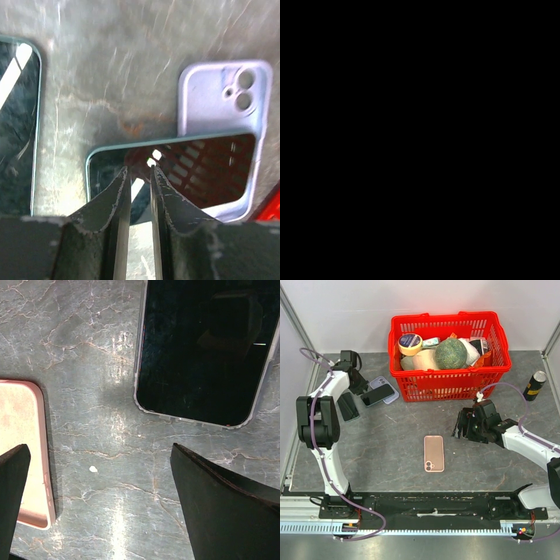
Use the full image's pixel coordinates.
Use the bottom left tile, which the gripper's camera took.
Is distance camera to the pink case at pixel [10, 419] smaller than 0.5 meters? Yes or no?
Yes
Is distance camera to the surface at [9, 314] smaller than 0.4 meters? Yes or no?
Yes
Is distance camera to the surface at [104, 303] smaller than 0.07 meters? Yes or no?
No
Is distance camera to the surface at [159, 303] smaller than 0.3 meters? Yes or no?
Yes
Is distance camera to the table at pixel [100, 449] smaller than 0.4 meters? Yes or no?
Yes
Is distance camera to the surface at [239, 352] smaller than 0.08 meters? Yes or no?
No
